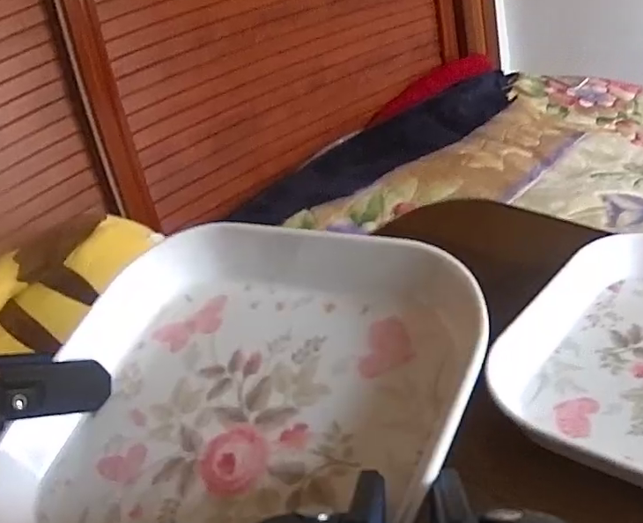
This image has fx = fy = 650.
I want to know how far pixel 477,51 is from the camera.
108.2 cm
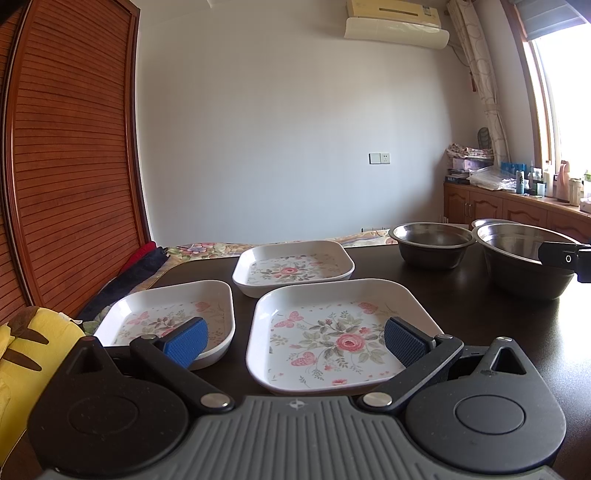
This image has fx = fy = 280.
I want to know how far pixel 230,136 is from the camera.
170.8 cm
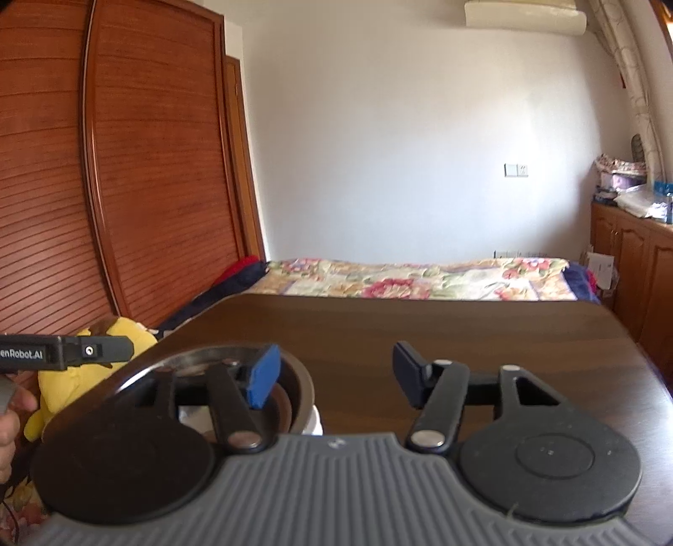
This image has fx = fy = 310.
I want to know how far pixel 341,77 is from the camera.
163.5 cm
